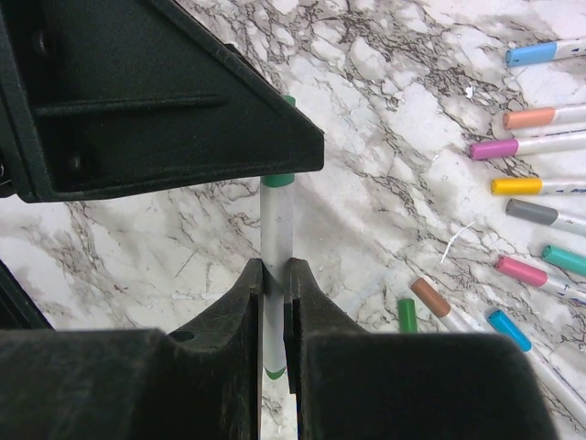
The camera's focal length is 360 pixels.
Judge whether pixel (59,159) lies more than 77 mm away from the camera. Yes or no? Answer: Yes.
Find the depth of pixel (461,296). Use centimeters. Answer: 26.9 cm.
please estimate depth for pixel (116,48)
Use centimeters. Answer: 9.6 cm.
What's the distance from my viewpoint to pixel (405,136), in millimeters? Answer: 284 mm.
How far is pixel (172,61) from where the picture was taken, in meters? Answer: 0.100 m.
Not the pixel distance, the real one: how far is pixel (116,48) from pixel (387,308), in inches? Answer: 9.7 in.
